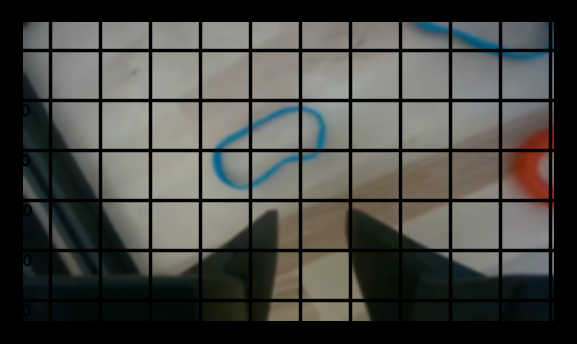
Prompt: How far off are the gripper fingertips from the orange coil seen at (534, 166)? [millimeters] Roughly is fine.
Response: The gap is 123mm.

